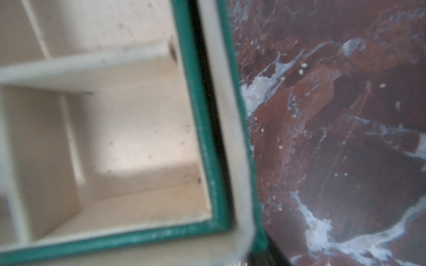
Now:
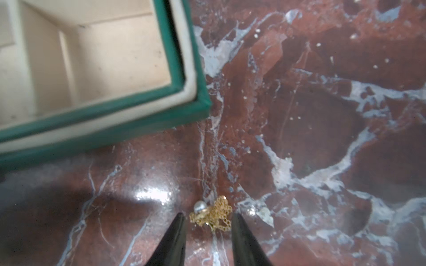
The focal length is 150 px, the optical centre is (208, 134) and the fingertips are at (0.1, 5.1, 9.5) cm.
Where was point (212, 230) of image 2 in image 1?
out of view
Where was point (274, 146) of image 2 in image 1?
[311, 205]
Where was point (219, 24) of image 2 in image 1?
[255, 56]
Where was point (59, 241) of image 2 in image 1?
out of view
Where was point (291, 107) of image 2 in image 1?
[337, 161]
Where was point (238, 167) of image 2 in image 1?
[266, 225]
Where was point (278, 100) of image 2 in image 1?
[322, 152]
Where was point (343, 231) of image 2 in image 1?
out of view
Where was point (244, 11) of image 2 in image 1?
[289, 40]
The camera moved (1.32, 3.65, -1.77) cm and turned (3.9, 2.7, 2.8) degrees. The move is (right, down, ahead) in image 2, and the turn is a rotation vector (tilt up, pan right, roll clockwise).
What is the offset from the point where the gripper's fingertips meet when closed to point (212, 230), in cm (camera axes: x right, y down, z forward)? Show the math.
Same point in image 1: out of view, so can't triangulate
Depth ≈ 11.4 cm
Right of the camera ≈ 0.3 cm
Down from the camera ≈ 6.8 cm
From the fingertips = (right, down, depth) - fingertips = (0.3, 6.8, 11.4) - (0.1, 5.1, 9.5) = (0.2, 1.7, 1.9) cm
Would the fingertips close on that exact spot? no
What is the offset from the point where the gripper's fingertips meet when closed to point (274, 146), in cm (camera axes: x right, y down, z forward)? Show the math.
Same point in image 1: (311, 205)
Lens distortion: small
Without the rotation = (311, 205) rotated by (-3.9, -2.7, -2.8) degrees = (308, 210)
Shift in y = 210 - 146 = 64 px
Pixels from centre = 210 - 134 = 76 px
Depth = (focal length × move down - pixels from centre × move ahead) / shift = (150 × 3.65 - 76 × (-1.77)) / 64 = (547.5 - (-134.52)) / 64 = 682.02 / 64 = 10.7 cm
Right of the camera = (x - centre x) × depth / focal length = (274 - 208) × 10.7 / 150 = 4.7 cm
Down from the camera = (y - centre y) × depth / focal length = (146 - 134) × 10.7 / 150 = 0.9 cm
From the fingertips = (right, down, depth) - fingertips = (4.7, 0.9, 10.7) - (0.1, 5.1, 9.5) = (4.6, -4.2, 1.2) cm
Would the fingertips close on that exact spot? no
